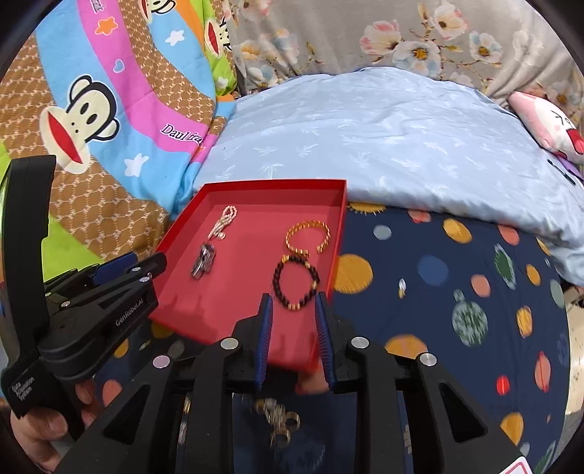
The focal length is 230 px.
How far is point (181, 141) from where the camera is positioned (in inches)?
16.81

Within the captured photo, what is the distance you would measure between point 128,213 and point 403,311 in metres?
0.451

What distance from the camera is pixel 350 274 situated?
0.255 metres

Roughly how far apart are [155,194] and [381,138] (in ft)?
1.423

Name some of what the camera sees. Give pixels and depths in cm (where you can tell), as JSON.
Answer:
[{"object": "navy planet-print sheet", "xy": [456, 291], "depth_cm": 20.9}, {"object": "bead bracelet", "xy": [296, 284]}]

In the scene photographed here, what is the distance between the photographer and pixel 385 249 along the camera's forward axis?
269 millimetres

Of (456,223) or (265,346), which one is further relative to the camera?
(456,223)

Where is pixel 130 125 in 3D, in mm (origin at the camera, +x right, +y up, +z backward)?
(-366, 271, -357)

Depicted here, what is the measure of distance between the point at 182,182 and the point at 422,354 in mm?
426

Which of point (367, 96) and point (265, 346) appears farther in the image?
point (367, 96)

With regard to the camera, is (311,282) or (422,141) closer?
(311,282)

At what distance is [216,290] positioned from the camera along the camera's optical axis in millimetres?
274

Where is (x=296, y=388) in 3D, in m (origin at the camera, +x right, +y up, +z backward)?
(0.004, -0.134, -0.181)

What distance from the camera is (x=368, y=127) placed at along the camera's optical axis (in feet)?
1.383

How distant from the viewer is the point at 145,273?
5.20 inches

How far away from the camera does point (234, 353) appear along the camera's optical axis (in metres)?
0.072

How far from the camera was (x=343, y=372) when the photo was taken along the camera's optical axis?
0.066m

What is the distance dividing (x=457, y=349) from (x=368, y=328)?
0.340 feet
